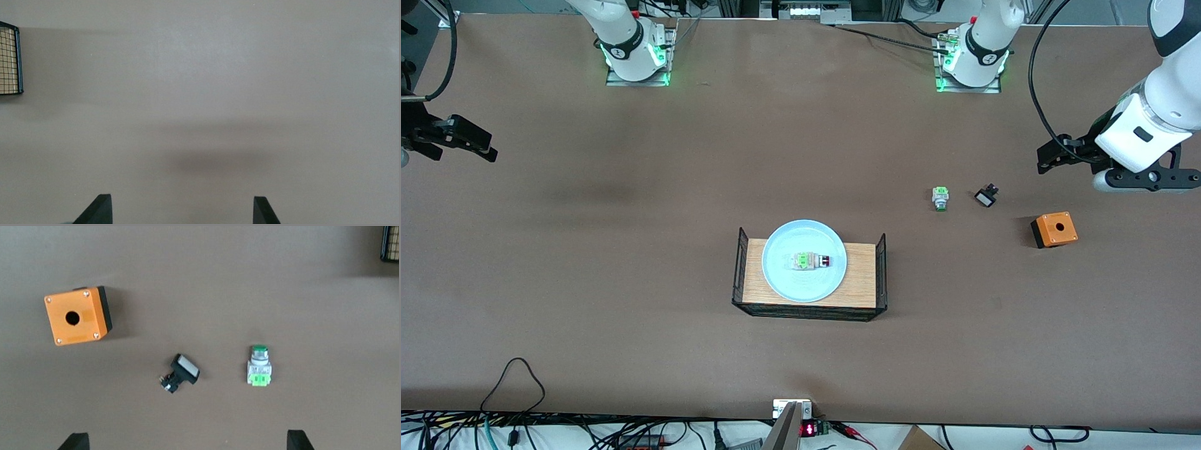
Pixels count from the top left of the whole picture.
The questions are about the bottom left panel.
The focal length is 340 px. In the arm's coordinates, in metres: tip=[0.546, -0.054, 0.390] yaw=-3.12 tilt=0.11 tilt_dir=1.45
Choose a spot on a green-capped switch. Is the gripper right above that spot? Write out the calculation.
Green-capped switch: at (259, 366)
Where the gripper would land: (209, 302)
Offset right in the image ≈ 0.079 m
Offset up in the image ≈ -0.106 m
Image right, in the arm's axes = (cos(yaw), sin(yaw)) = (cos(-3.12), sin(-3.12)) = (-1.000, -0.022)
Image up, in the arm's axes = (-sin(yaw), cos(yaw)) = (0.022, -1.000)
Move = offset right · image right + offset up · image up = 0.079 · (-1.000, -0.022) + (-0.106) · (0.022, -1.000) = (-0.081, 0.104) m
Target = tip + move = (0.546, -0.054) + (-0.081, 0.104) = (0.465, 0.050) m
Length of the move = √((-0.081)² + 0.104²) = 0.132 m
Lined up (within 0.02 m)? 0.132 ≥ 0.02, so no
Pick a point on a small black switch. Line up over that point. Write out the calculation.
Small black switch: at (178, 373)
Where the gripper would land: (209, 302)
Offset right in the image ≈ -0.051 m
Offset up in the image ≈ -0.111 m
Image right, in the arm's axes = (cos(yaw), sin(yaw)) = (cos(-3.12), sin(-3.12)) = (-1.000, -0.022)
Image up, in the arm's axes = (-sin(yaw), cos(yaw)) = (0.022, -1.000)
Move = offset right · image right + offset up · image up = -0.051 · (-1.000, -0.022) + (-0.111) · (0.022, -1.000) = (0.049, 0.112) m
Target = tip + move = (0.546, -0.054) + (0.049, 0.112) = (0.595, 0.058) m
Length of the move = √(0.049² + 0.112²) = 0.122 m
Lined up already (within 0.02 m)? 0.122 ≥ 0.02, so no
